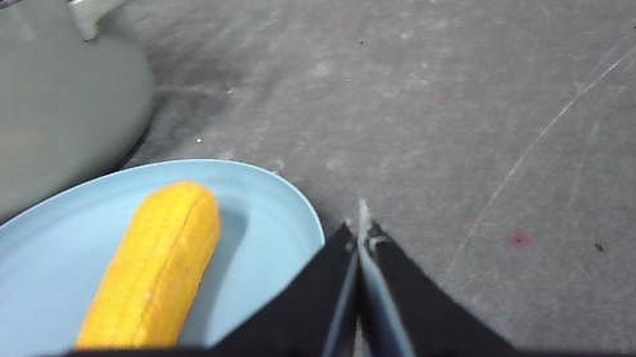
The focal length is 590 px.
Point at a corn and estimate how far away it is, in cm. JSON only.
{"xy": [158, 262], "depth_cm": 26.2}
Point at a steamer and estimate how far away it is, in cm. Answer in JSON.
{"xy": [26, 91], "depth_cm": 31.7}
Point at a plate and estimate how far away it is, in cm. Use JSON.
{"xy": [12, 267], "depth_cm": 31.4}
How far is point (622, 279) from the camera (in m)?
0.263
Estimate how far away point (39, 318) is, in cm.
29.1
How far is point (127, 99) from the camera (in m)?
0.381
